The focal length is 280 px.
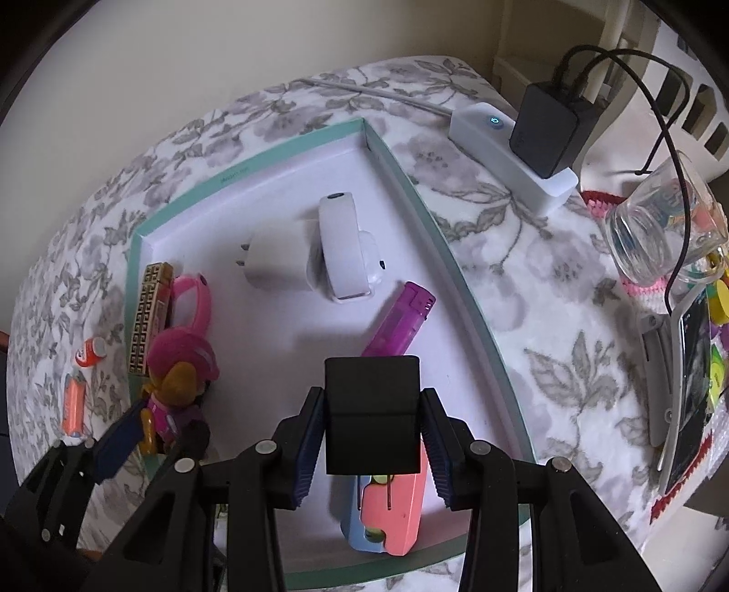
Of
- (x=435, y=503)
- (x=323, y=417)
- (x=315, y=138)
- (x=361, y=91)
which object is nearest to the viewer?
(x=323, y=417)

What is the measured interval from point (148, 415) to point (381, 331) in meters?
0.138

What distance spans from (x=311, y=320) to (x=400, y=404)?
0.275 ft

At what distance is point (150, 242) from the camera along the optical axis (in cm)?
19.8

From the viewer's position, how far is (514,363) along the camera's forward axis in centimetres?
15.2

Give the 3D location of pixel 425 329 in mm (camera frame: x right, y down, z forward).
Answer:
(33, 5, 161)

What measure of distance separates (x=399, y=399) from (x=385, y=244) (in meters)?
0.107

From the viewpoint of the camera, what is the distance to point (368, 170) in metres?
0.198

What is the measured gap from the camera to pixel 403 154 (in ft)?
0.662

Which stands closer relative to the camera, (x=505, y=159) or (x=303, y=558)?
(x=303, y=558)

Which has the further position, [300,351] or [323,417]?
[300,351]

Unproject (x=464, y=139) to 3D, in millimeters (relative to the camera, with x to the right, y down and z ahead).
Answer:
(80, -154, 191)

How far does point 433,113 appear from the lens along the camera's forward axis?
21.6cm

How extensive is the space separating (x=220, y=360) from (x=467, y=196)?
0.692 ft

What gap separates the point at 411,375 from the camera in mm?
116

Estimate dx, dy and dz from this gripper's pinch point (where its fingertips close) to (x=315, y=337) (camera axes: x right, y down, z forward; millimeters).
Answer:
(-33, -27, 36)

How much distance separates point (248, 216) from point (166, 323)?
0.106 metres

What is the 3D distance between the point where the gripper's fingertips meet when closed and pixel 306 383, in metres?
0.048

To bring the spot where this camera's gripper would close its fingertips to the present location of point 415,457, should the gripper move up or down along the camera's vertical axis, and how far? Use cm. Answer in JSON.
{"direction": "down", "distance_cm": 1.9}

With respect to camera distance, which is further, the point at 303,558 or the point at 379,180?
the point at 379,180

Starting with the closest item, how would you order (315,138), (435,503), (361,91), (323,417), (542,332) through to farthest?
1. (323,417)
2. (435,503)
3. (542,332)
4. (315,138)
5. (361,91)

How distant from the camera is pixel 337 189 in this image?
195 millimetres

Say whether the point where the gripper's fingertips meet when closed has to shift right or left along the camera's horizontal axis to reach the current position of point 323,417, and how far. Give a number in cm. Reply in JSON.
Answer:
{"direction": "left", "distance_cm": 2.0}

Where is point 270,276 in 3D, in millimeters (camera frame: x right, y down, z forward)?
(-58, -26, 155)

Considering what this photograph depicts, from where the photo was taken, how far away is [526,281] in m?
0.164

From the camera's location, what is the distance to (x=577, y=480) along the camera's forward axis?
0.180 ft

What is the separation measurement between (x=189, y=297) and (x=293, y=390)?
0.370 feet
